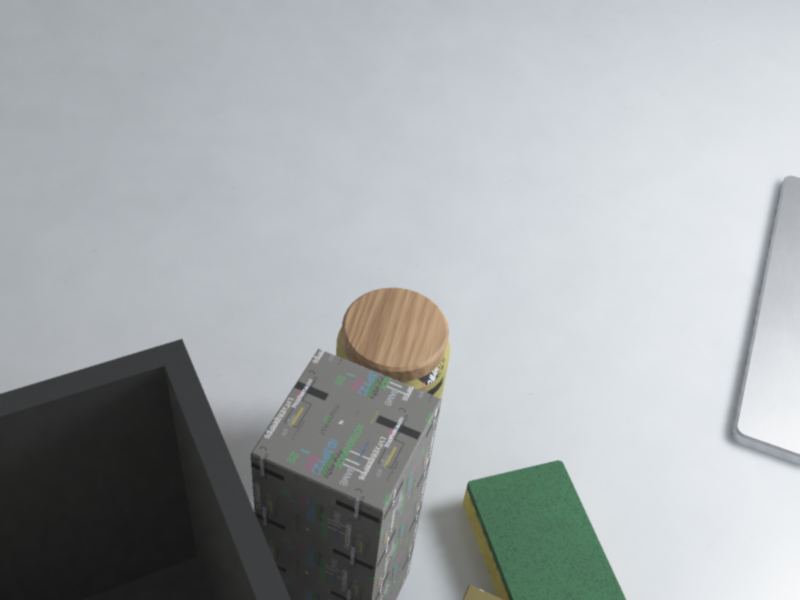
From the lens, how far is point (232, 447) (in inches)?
29.15

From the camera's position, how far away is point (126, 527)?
614mm

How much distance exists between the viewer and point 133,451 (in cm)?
55.8

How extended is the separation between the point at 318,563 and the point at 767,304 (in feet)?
1.598

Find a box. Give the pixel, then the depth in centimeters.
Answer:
(344, 481), 49.2 centimeters

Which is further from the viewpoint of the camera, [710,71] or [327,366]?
[710,71]

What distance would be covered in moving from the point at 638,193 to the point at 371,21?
1.169ft

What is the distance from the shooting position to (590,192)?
3.106ft

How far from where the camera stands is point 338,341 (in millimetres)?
641

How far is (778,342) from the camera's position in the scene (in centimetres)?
83.0

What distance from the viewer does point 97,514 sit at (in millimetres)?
589

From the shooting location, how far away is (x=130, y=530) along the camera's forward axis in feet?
2.028

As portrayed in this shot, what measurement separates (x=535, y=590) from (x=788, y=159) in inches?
22.06

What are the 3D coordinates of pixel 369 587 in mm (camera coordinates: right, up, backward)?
(-17, -156, -549)

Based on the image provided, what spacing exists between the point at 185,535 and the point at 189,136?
0.435 metres

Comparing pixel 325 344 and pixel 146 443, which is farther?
pixel 325 344

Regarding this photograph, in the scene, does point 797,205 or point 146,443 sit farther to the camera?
point 797,205

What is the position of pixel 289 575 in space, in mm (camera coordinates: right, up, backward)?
(-64, -159, -584)
